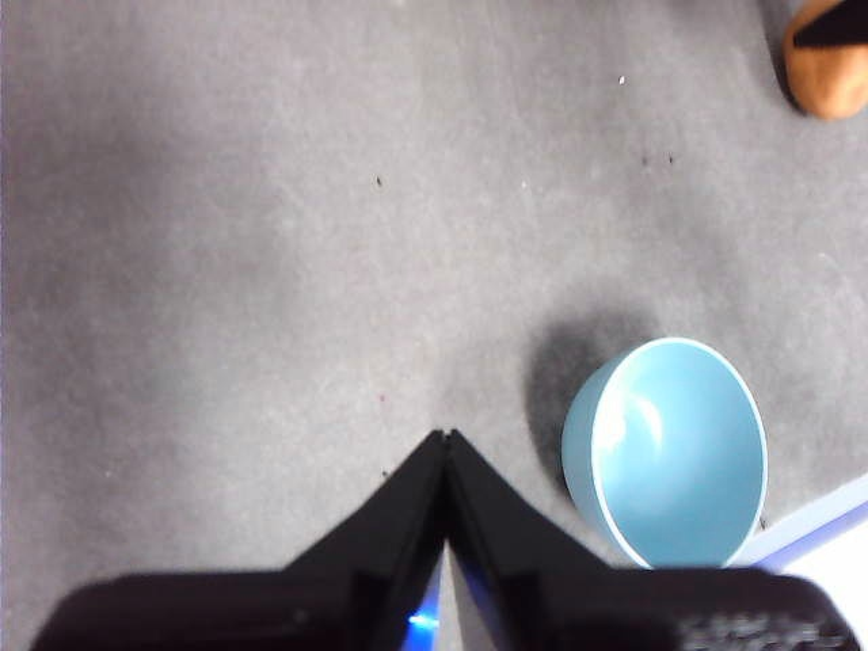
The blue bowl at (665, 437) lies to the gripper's right.
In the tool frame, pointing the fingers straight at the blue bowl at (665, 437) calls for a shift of 13 centimetres right and 12 centimetres down.
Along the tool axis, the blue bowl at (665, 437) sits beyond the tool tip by 22 centimetres.
